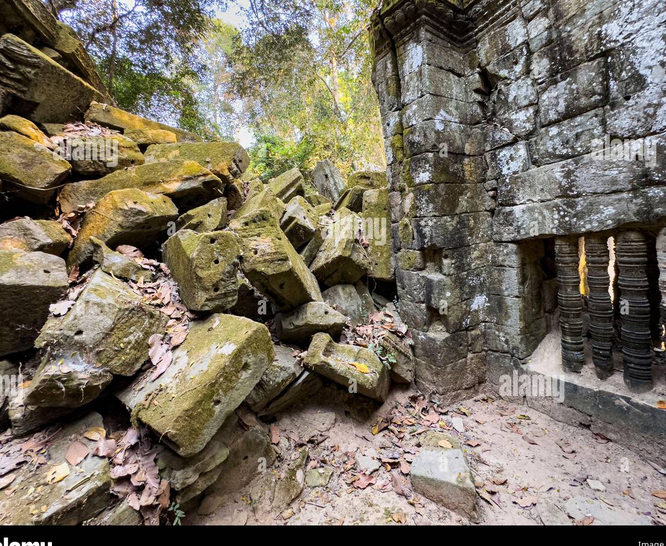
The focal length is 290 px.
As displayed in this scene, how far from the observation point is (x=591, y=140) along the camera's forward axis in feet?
7.92

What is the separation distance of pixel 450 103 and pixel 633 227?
2.22 metres

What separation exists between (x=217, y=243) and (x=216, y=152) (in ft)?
8.40

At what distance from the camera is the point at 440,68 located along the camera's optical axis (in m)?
3.19

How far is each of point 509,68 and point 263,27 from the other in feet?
24.6

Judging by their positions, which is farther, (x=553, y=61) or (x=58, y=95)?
(x=58, y=95)

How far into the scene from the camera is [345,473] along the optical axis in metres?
2.70

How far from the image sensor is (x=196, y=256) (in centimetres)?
246

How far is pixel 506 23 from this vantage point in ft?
9.65

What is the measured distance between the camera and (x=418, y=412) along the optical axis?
329 cm

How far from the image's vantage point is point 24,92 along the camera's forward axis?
3621 millimetres

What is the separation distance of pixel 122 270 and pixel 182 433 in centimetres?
176

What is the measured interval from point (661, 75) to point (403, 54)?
243 centimetres

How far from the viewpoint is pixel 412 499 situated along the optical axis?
2421 mm

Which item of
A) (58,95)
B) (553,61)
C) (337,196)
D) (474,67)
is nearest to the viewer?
(553,61)

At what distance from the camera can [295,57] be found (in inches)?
345

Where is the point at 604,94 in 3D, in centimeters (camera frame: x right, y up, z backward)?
(239, 157, -230)

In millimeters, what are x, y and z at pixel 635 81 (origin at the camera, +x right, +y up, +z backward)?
(2482, 1566, -2117)

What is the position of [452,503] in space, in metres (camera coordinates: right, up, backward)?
(0.94, -1.77, -2.28)

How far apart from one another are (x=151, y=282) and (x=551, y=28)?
4689 millimetres

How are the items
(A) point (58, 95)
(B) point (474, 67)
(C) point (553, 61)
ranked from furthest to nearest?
(A) point (58, 95) → (B) point (474, 67) → (C) point (553, 61)

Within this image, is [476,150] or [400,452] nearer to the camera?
[400,452]
